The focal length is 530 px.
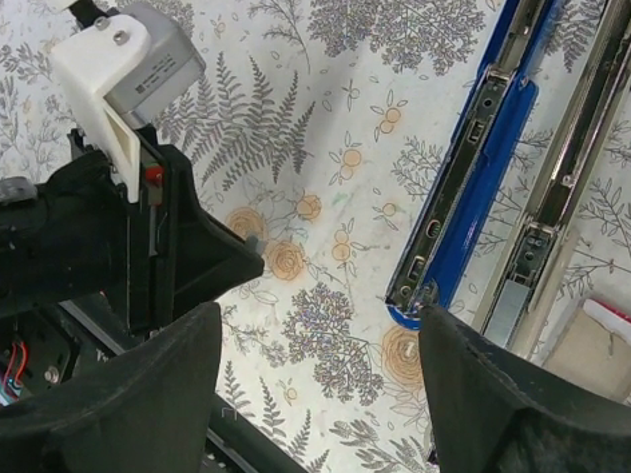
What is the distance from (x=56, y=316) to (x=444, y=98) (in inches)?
15.30

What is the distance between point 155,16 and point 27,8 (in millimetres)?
422

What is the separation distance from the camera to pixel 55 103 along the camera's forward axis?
49.9cm

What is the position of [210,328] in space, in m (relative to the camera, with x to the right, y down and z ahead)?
(-0.027, 0.024, 0.134)

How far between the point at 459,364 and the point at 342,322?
0.233 m

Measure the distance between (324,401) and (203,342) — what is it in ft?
0.754

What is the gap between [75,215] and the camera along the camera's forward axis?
0.771 ft

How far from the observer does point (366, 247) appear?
330 millimetres

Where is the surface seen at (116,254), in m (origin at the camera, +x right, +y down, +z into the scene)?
(-0.094, 0.009, 0.247)

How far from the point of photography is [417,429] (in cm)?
30.6

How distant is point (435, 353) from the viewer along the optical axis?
127 millimetres

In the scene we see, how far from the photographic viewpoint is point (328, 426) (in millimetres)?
336

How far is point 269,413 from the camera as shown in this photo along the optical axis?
359 millimetres

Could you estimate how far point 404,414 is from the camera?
1.019ft

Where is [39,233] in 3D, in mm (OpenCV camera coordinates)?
(-118, -1, 224)

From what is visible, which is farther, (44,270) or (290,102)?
(290,102)

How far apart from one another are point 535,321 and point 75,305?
0.398 m

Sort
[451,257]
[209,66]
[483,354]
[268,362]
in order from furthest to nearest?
[209,66]
[268,362]
[451,257]
[483,354]

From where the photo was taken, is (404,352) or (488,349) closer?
(488,349)

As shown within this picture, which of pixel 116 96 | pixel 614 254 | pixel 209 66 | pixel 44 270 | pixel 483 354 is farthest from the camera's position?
pixel 209 66

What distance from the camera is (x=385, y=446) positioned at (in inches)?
12.42

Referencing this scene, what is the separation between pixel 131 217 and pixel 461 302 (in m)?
0.184

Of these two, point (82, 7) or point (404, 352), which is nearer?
point (82, 7)
